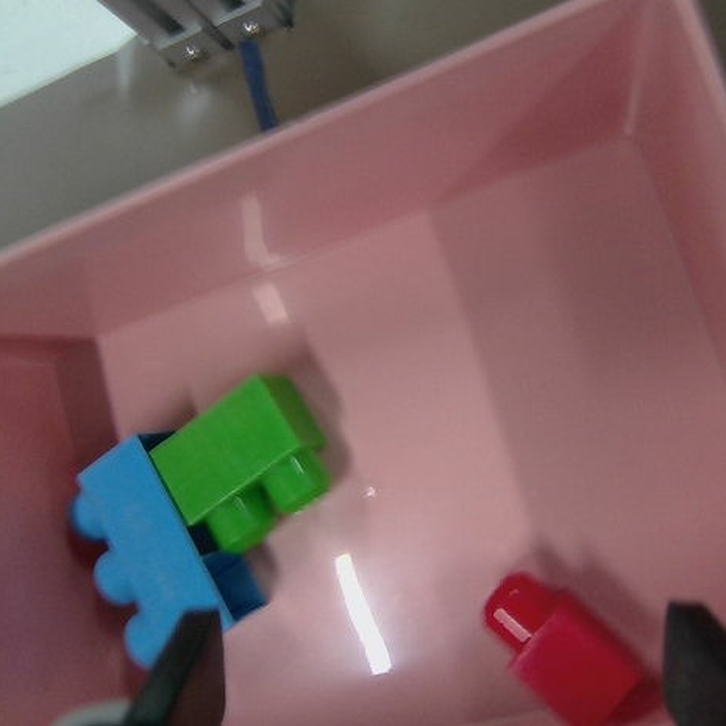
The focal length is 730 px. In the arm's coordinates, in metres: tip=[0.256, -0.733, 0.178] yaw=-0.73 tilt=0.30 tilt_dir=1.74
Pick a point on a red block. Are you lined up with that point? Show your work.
Red block: pixel (572, 659)
Going straight down, the gripper lands at: (506, 516)
Gap right in the picture: about 0.026 m
Gap up in the picture: about -0.047 m
Picture right, in the arm's axes = (cos(yaw), sin(yaw)) = (cos(-0.73), sin(-0.73)) = (0.745, -0.667)
Picture up, in the arm's axes = (-sin(yaw), cos(yaw)) = (0.667, 0.745)
Move = gap right * picture right + gap up * picture up = 0.026 * (0.745, -0.667) + (-0.047) * (0.667, 0.745) = (-0.012, -0.052) m
Target = tip + move = (0.256, -0.733) + (-0.012, -0.052) = (0.244, -0.785) m
Distance to move = sqrt((-0.012)^2 + (-0.052)^2) = 0.053 m
Lined up (within 0.02 m)? 0.053 >= 0.02, so no
